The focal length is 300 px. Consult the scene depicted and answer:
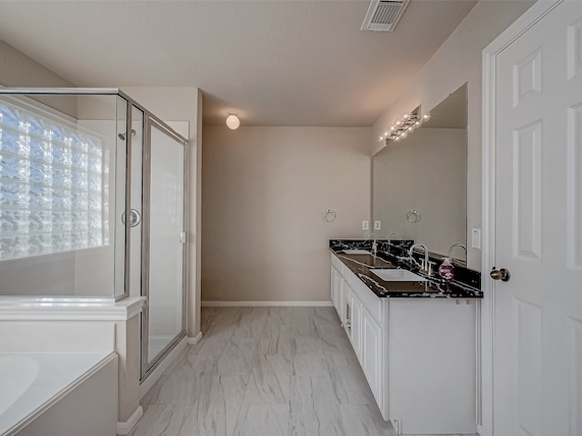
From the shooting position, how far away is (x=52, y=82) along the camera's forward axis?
273 centimetres

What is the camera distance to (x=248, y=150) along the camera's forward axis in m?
4.23

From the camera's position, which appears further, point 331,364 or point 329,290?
point 329,290

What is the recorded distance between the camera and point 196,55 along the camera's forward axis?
94.4 inches

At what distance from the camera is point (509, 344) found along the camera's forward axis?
147 cm

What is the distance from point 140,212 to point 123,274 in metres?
0.52

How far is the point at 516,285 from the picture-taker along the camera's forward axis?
56.3 inches

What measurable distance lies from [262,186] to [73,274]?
8.10 feet

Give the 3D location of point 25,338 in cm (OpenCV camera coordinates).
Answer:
(-150, 69, 176)

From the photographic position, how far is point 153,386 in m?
2.24

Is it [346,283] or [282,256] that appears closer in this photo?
[346,283]

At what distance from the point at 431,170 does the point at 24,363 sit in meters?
2.88

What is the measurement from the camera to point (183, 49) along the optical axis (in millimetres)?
2314

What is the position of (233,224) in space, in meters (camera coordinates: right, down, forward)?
(-0.79, 0.09, 4.23)

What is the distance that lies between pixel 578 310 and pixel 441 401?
3.04ft

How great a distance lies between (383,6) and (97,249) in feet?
8.13

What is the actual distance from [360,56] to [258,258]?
2.80 metres

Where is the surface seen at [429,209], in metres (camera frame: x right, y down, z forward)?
(1.11, -0.07, 2.39)

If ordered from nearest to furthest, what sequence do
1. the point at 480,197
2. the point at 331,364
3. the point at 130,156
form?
the point at 480,197, the point at 130,156, the point at 331,364

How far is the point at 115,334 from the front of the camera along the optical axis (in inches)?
69.4

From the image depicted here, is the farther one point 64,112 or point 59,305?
point 64,112

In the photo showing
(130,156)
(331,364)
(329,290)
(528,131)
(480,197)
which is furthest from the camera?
(329,290)

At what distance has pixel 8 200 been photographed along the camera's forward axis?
2268 mm
